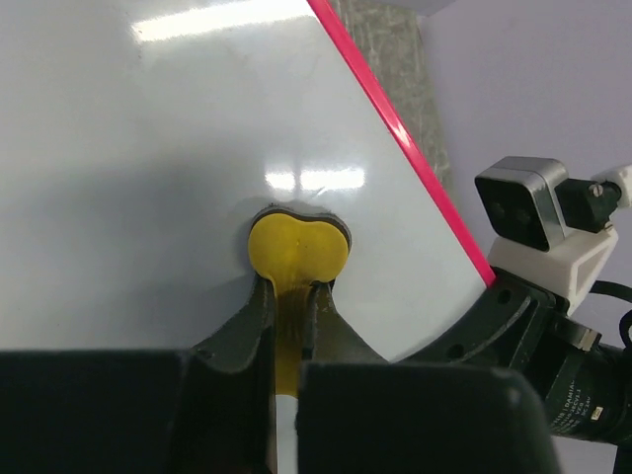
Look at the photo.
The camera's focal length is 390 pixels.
Q1. the depth at the spot at (526, 305)? (Unit: cm) Digits only.
A1. 16.5

Q2. Please tell me the depth of the spot at (529, 30) as seen from the camera. (Unit: cm) Digits only.
A2. 49.2

Q3. What is the distance between the camera and the eraser? (Unit: cm) Digits only.
A3. 13.1

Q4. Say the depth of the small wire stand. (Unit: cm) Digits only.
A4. no small wire stand in this image

